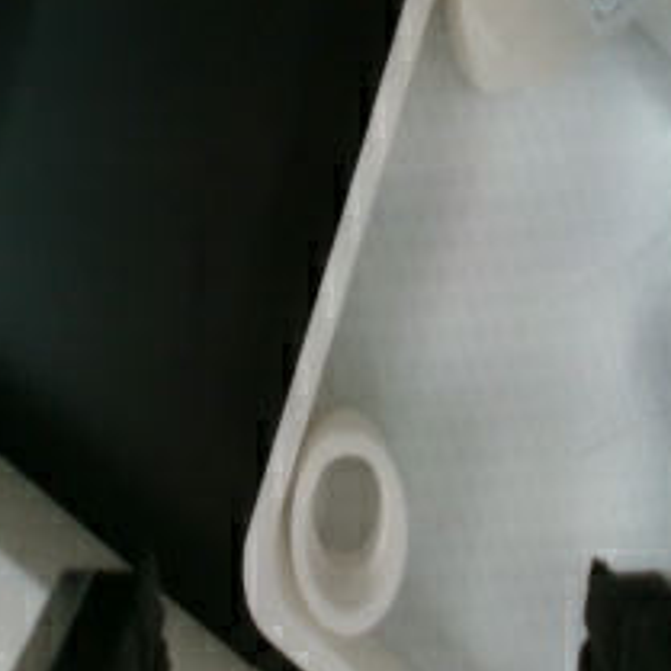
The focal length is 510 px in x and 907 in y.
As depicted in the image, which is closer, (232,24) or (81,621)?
(81,621)

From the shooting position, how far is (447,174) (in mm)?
168

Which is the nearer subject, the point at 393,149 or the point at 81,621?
the point at 81,621

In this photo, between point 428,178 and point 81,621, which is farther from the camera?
point 428,178

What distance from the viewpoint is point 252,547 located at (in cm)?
14.3

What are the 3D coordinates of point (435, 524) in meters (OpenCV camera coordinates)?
(0.034, 0.036, 0.172)

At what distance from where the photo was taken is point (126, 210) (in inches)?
6.66

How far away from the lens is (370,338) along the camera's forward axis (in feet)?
0.556

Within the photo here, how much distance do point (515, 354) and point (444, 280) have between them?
0.091 ft

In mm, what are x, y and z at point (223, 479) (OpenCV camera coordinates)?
(-38, 28, 173)

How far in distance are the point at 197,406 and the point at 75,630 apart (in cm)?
10.2

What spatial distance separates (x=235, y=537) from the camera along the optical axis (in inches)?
6.84

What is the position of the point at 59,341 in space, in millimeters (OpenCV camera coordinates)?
(-92, 1, 171)

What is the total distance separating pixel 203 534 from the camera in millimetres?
173

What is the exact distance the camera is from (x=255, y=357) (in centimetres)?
17.1

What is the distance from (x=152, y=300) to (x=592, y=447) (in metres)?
0.151

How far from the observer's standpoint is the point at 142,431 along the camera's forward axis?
172mm

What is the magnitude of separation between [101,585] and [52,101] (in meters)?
0.125

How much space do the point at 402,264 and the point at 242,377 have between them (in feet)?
0.191

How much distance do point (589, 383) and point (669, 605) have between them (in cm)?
10.6

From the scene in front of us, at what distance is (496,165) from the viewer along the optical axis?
16.8cm
